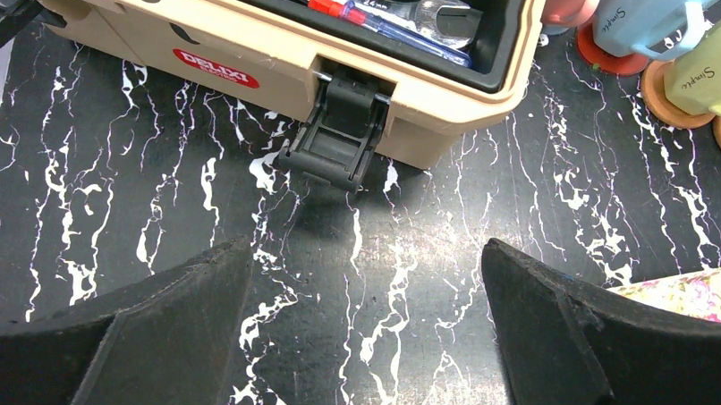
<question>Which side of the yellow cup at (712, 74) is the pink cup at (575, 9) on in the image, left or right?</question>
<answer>Left.</answer>
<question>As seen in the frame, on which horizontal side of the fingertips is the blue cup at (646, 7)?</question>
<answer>Right.</answer>
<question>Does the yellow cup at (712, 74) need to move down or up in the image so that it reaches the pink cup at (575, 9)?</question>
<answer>Up.</answer>
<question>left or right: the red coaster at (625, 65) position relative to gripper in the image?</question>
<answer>Right.</answer>
